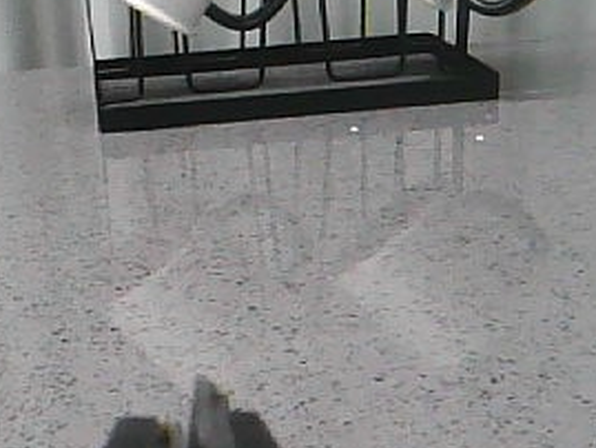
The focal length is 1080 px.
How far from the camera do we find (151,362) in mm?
341

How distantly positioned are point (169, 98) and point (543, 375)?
1.227 ft

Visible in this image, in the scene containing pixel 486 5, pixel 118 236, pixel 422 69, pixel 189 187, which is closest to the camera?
pixel 118 236

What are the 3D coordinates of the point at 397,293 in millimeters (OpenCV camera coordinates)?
(34, 24, 384)

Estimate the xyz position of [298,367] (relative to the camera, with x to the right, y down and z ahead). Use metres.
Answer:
(0.000, 0.044, 0.336)

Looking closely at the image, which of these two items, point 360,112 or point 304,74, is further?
point 304,74

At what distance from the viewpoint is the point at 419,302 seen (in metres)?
0.376

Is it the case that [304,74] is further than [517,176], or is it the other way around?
[304,74]

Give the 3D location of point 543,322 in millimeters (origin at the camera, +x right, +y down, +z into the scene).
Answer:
(79, 32, 362)

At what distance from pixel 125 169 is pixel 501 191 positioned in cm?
17.8

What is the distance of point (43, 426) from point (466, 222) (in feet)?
0.681

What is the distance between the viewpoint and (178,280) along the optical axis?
400 mm

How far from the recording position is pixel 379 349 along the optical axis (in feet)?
1.134

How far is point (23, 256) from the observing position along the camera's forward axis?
428 millimetres

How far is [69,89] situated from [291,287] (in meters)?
0.354

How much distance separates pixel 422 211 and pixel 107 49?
0.336 metres

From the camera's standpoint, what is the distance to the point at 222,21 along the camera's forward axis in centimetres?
58.7

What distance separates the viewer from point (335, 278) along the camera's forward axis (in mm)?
398

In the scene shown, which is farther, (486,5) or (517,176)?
(486,5)

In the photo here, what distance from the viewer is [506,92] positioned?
63.9cm

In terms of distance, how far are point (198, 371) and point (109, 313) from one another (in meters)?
0.056

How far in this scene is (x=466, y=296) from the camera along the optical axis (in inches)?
15.01

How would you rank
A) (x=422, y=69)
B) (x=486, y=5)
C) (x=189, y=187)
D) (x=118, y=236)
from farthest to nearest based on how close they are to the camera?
(x=422, y=69) > (x=486, y=5) > (x=189, y=187) > (x=118, y=236)
